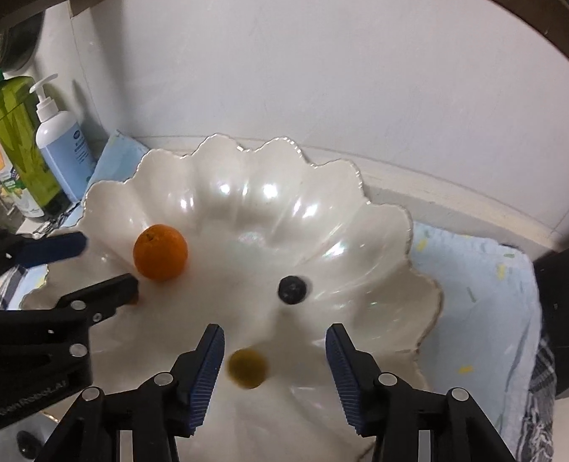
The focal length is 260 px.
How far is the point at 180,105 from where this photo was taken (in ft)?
0.744

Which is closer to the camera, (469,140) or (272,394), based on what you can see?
(272,394)

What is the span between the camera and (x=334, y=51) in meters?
0.163

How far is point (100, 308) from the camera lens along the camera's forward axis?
0.329ft

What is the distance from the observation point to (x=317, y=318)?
0.579ft

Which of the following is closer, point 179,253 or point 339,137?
point 179,253

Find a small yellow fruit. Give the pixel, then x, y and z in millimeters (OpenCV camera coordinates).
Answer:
(247,368), at (-22, 84, 141)

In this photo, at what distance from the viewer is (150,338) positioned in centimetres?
16.6

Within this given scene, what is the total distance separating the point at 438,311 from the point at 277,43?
0.217 m

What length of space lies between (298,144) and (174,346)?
20.5 cm

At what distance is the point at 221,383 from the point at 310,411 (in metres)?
0.063

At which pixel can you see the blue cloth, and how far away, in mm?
(481, 307), 180 mm

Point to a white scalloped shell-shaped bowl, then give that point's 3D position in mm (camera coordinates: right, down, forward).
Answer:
(376, 240), at (65, 6, 175)

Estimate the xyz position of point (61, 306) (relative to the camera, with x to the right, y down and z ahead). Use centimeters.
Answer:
(-10.1, 3.1, 8.1)

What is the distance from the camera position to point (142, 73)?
0.650 ft

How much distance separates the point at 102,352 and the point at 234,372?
4.31 inches

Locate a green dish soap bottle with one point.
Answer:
(11, 139)

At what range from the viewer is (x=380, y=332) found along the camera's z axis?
5.57 inches

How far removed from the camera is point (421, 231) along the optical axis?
0.781 feet

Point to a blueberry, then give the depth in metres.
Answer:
(292,290), 0.182 metres

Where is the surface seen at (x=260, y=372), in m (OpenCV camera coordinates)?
(-0.015, 0.088, 0.144)

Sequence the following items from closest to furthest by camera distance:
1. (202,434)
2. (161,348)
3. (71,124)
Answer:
1. (202,434)
2. (161,348)
3. (71,124)
